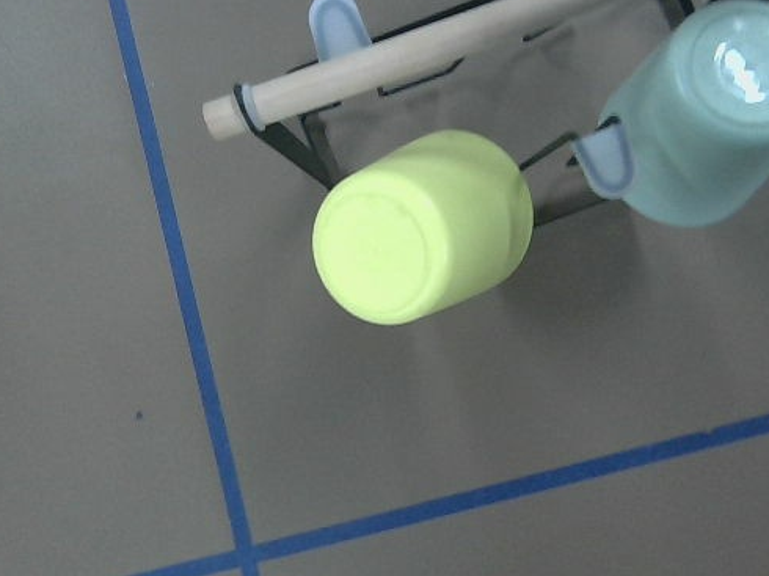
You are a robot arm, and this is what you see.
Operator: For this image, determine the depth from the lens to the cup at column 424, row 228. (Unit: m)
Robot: I'd estimate 0.256 m.
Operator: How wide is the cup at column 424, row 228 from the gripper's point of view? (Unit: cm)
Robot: Maybe 6.2 cm.
